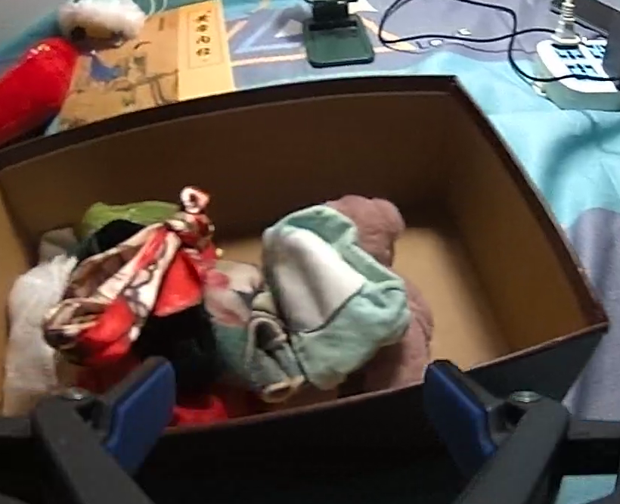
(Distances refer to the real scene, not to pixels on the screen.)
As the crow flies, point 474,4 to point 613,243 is 38.4 cm.
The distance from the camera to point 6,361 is 29.1 cm.
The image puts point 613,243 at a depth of 37.3 cm.
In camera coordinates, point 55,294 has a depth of 31.7 cm.
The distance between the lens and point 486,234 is 33.4 cm.
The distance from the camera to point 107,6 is 55.6 cm.
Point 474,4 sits 61.8 cm from the camera.
